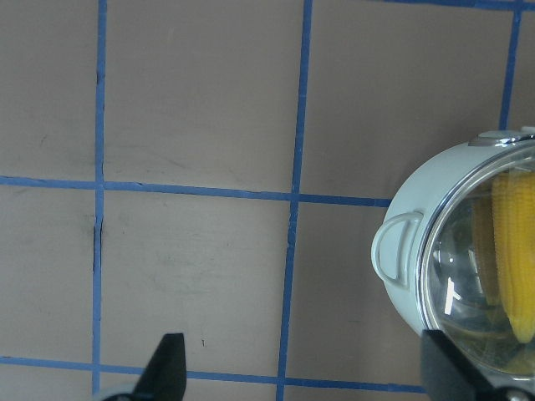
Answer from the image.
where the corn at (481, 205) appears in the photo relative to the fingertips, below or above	Above.
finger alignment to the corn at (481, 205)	22 cm to the right, 3 cm up.
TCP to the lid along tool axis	27 cm.
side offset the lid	22 cm to the right.
